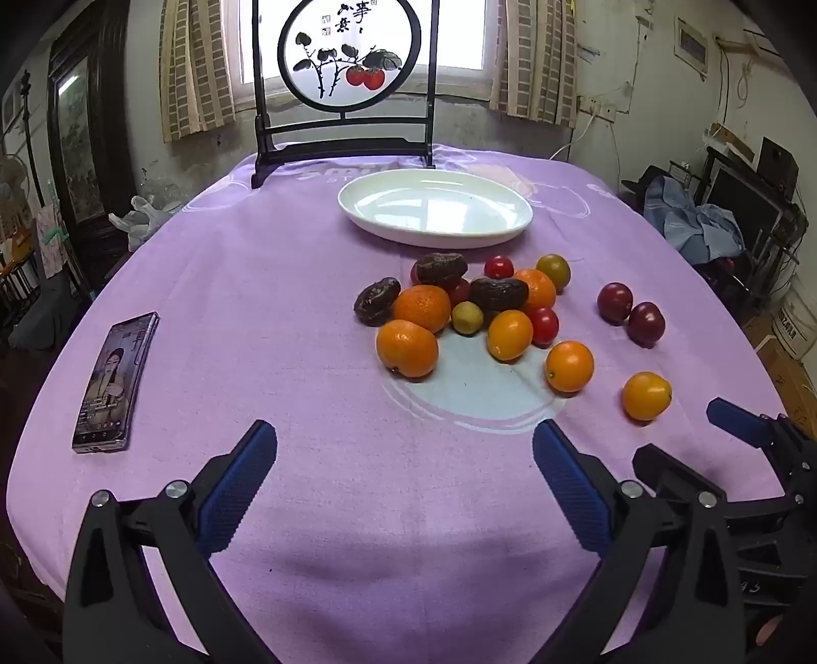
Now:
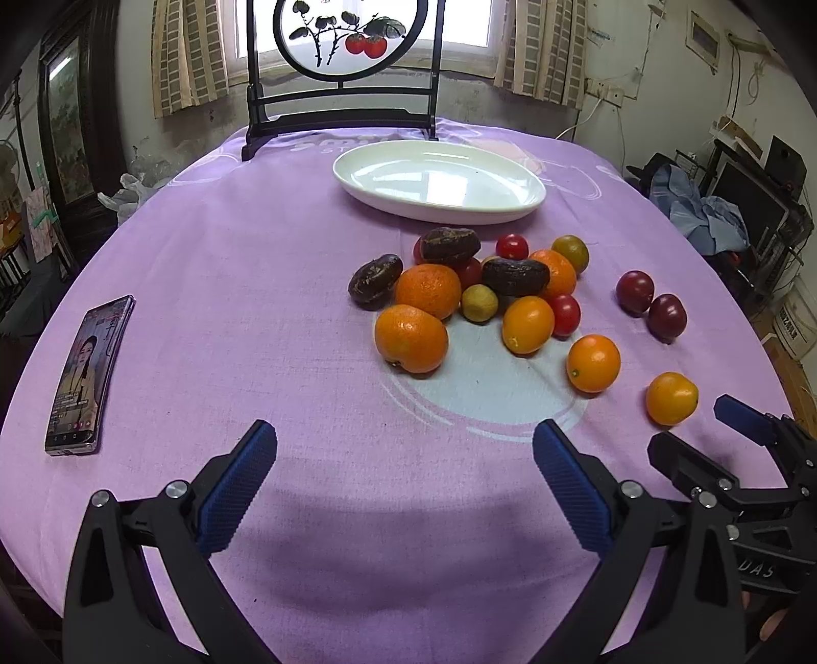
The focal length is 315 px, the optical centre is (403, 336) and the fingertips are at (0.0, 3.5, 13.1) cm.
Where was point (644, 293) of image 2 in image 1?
[622, 303]
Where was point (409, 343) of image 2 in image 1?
[405, 351]
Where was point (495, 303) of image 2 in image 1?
[480, 317]
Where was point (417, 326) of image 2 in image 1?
[411, 337]
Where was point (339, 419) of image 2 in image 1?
[347, 416]
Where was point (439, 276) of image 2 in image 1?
[431, 295]
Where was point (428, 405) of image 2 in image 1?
[422, 404]
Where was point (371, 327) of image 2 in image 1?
[373, 339]
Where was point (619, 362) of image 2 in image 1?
[592, 364]
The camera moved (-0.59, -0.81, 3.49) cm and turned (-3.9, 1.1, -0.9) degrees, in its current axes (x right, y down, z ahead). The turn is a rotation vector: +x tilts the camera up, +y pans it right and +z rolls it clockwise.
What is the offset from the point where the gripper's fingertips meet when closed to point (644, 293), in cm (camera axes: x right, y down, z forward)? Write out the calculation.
In image 1: (622, 303)
Lens distortion: too large to triangulate
Depth ≈ 21.9 cm
Right of the camera ≈ 21.6 cm
Down from the camera ≈ -3.8 cm
From the fingertips = (right, down, depth) − fingertips = (21.6, -3.8, 21.9) − (0.0, 3.5, 13.1) = (21.6, -7.3, 8.8) cm
Is that point where the fingertips would close? no
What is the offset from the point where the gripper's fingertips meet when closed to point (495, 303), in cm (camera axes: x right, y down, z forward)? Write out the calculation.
In image 1: (480, 317)
Lens distortion: too large to triangulate
Depth ≈ 20.6 cm
Right of the camera ≈ 6.2 cm
Down from the camera ≈ -2.3 cm
From the fingertips = (right, down, depth) − fingertips = (6.2, -2.3, 20.6) − (0.0, 3.5, 13.1) = (6.2, -5.8, 7.5) cm
Is that point where the fingertips would close? no
